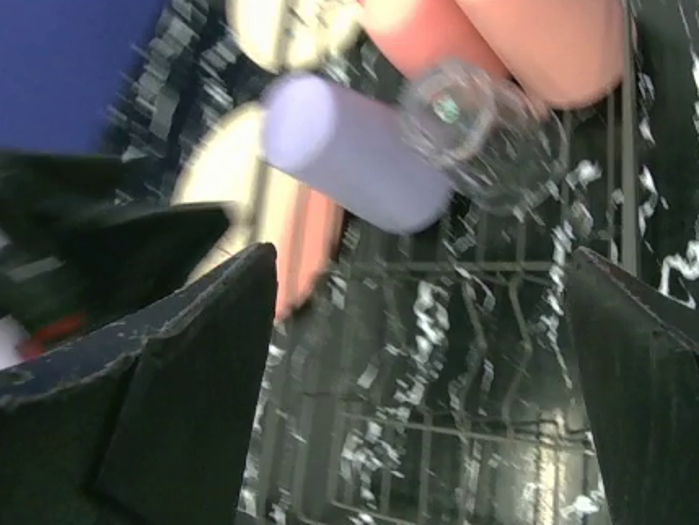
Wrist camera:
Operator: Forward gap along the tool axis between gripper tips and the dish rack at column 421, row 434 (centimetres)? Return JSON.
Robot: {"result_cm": 7.2}
